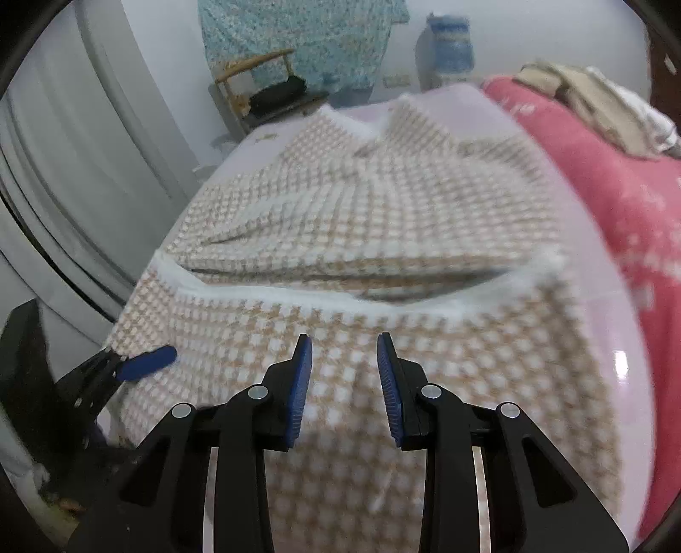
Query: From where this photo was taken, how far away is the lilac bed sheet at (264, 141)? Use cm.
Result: 47.4 centimeters
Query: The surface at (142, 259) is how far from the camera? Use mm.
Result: 1037 millimeters
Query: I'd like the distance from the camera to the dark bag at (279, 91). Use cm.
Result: 94.7 centimeters
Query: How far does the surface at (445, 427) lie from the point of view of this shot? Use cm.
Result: 6.0 centimeters
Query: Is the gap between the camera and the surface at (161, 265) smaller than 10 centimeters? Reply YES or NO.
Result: NO
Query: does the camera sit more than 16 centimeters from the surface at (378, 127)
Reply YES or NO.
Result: YES
